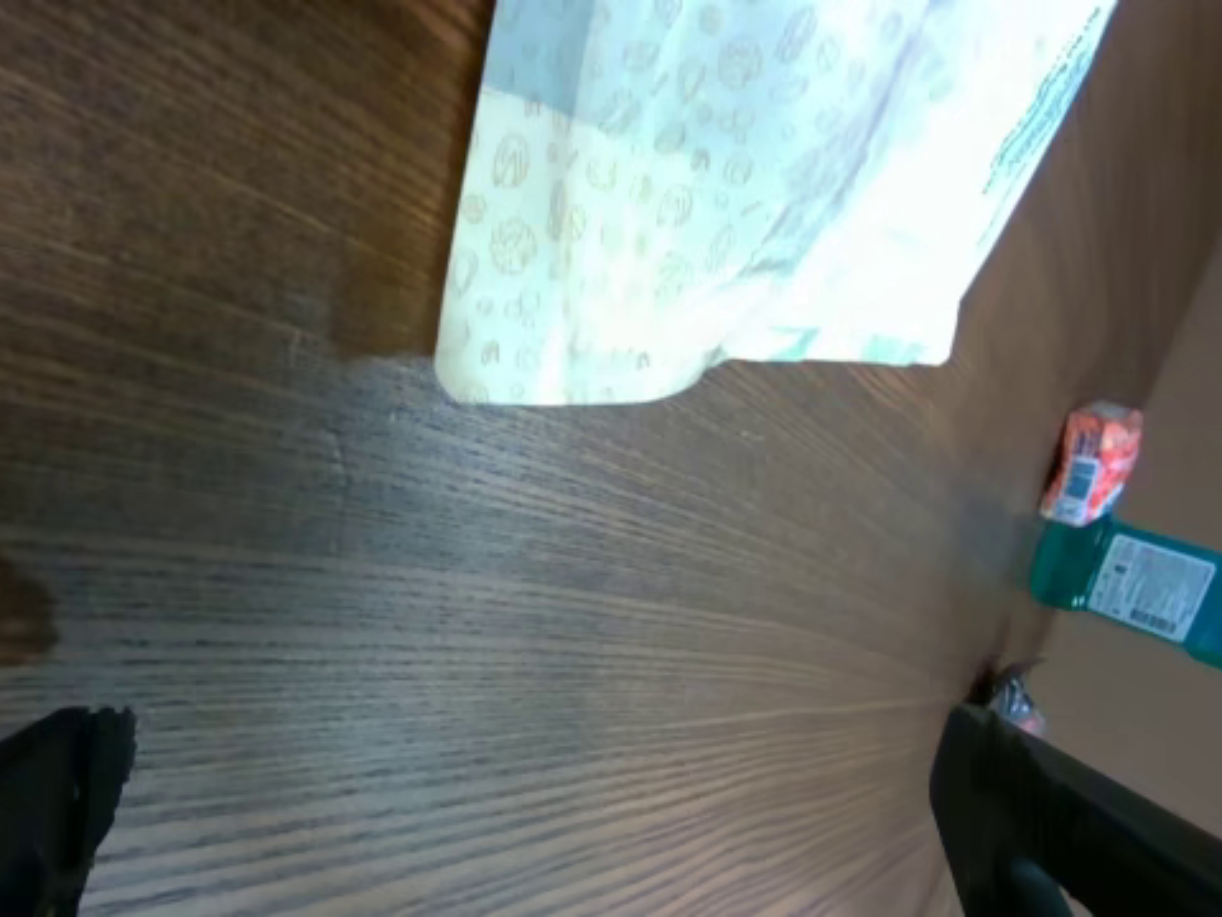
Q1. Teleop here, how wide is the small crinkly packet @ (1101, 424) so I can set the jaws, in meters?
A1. 0.043 m

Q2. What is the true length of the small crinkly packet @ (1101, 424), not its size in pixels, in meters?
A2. 0.077 m

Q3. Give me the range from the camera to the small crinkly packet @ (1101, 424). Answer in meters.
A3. 0.488 m

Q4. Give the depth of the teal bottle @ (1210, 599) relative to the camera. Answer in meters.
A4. 0.511 m

